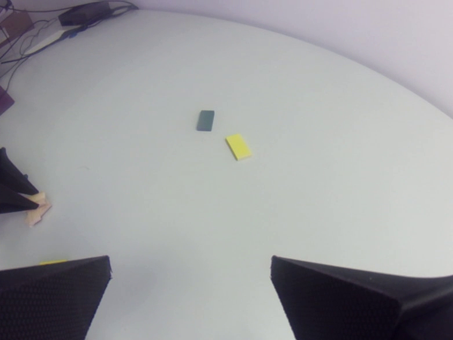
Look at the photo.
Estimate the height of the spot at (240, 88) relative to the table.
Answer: around 0 mm
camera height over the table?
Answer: around 270 mm
